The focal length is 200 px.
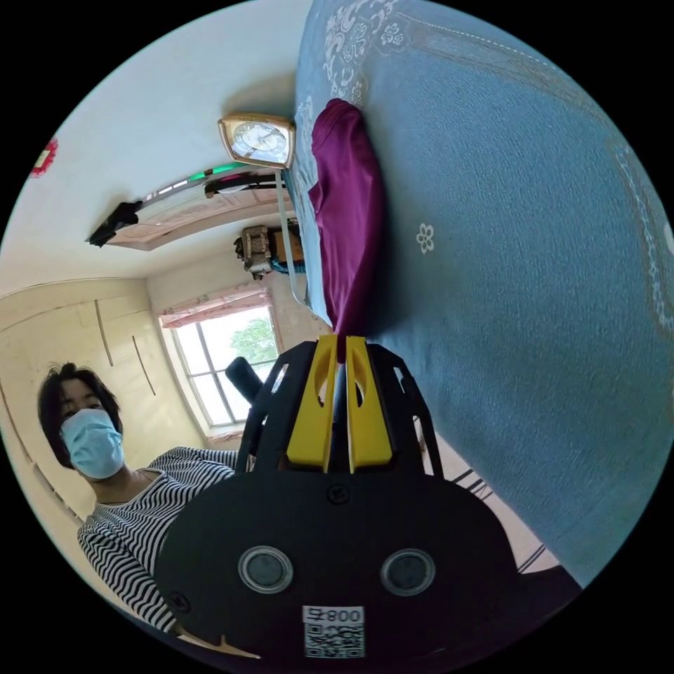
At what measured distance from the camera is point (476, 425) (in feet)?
0.514

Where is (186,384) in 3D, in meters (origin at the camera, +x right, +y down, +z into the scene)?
(-4.188, 1.057, 4.363)

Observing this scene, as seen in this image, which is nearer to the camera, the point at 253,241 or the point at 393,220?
the point at 393,220

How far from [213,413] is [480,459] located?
6517 mm

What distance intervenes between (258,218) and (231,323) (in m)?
2.578

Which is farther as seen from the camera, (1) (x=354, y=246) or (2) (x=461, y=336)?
(1) (x=354, y=246)

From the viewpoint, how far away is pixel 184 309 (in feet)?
11.596

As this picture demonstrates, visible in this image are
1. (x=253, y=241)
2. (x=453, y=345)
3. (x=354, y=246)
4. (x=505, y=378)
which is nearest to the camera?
(x=505, y=378)

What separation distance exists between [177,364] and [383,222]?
577.5 centimetres

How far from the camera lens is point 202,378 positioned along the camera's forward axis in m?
4.567

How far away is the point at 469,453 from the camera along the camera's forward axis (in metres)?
0.169

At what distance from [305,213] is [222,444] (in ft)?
20.517

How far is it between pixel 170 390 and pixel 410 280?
5.733 meters

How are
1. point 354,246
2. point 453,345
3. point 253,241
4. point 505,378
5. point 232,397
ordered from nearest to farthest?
point 505,378
point 453,345
point 354,246
point 253,241
point 232,397

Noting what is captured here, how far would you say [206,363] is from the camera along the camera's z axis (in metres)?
4.455

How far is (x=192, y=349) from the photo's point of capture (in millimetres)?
4233

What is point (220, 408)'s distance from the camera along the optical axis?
5006 millimetres

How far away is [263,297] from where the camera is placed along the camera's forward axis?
3.950m

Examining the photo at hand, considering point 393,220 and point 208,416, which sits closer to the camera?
point 393,220

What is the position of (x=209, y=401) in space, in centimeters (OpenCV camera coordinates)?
(-376.0, 160.0, 483.0)

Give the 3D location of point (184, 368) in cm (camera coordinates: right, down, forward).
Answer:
(-419.3, 63.0, 432.2)

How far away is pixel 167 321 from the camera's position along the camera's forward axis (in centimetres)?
355.2

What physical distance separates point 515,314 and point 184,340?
18.697ft
